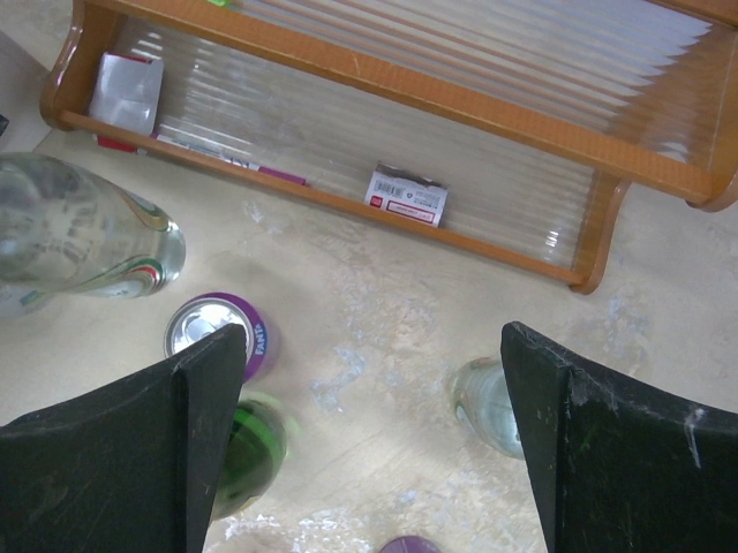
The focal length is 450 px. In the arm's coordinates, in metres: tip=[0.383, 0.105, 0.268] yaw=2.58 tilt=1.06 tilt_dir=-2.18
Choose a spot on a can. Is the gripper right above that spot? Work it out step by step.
Can: pixel (205, 313)
Going straight down, the gripper lands at: (349, 347)
Error right in the image: about -0.094 m
Error up in the image: about 0.019 m
Image right, in the arm's axes = (cos(yaw), sin(yaw)) = (cos(2.58), sin(2.58)) = (-0.846, 0.533)
Image up, in the arm's axes = (-sin(yaw), cos(yaw)) = (-0.533, -0.846)
Move = error right * image right + error up * image up = -0.094 * (-0.846, 0.533) + 0.019 * (-0.533, -0.846) = (0.069, -0.066) m
Goal = tip + move = (0.383, 0.105) + (0.069, -0.066) = (0.452, 0.039) m
Distance to move = sqrt(0.069^2 + (-0.066)^2) = 0.095 m
Lined up (within 0.02 m)? 0.095 >= 0.02, so no
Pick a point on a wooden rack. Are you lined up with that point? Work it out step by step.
Wooden rack: pixel (620, 161)
Going straight down, the gripper lands at: (349, 347)
Error right in the image: about 0.158 m
Error up in the image: about 0.108 m
Image right, in the arm's axes = (cos(yaw), sin(yaw)) = (cos(2.58), sin(2.58)) = (-0.846, 0.533)
Image up, in the arm's axes = (-sin(yaw), cos(yaw)) = (-0.533, -0.846)
Move = error right * image right + error up * image up = 0.158 * (-0.846, 0.533) + 0.108 * (-0.533, -0.846) = (-0.191, -0.007) m
Goal = tip + move = (0.383, 0.105) + (-0.191, -0.007) = (0.192, 0.098) m
Distance to move = sqrt((-0.191)^2 + (-0.007)^2) = 0.191 m
Lined up (within 0.02 m)? 0.191 >= 0.02, so no
